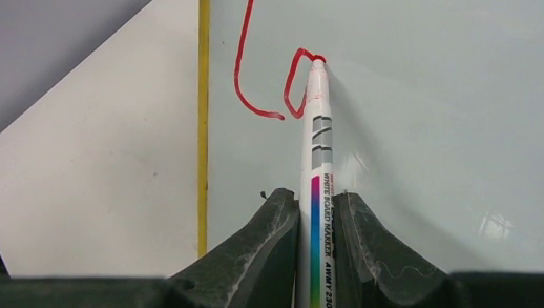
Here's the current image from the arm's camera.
What's the depth of the small curved stroke at 296,82 in this frame?
approx. 7.5 in

How far is the white marker at 316,135 from where the picture was taken?
approx. 5.8 in

How far is the surface at 410,268 from me, looking through this camera?
approx. 3.1 in

Is the distance from the camera to the surface at 457,46 smaller than the distance from the camera to the surface at 138,74?
yes

Which is farther away in this picture, the surface at 247,106 or the surface at 465,222?
the surface at 247,106

How far back from the lens is the surface at 520,83?
approx. 5.3 in

Roughly how far is the white marker at 316,135 from the small curved stroke at 296,82 in the actual scene?
approx. 2.0 in

Does the surface at 74,238 lie beyond 30 in of the camera?
no

